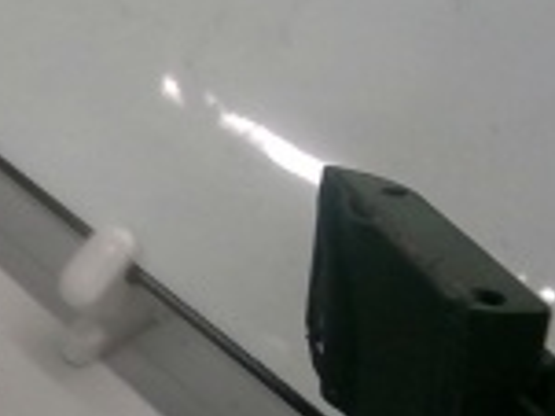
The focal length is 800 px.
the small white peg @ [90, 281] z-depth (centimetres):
18.9
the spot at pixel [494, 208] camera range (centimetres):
18.0
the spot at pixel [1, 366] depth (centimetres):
20.1
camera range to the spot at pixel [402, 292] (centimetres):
8.7
